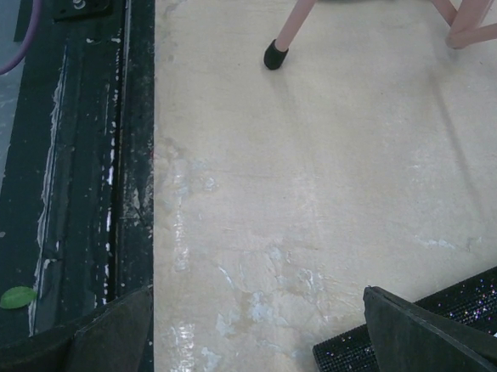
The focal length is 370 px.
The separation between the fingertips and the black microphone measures 17cm.
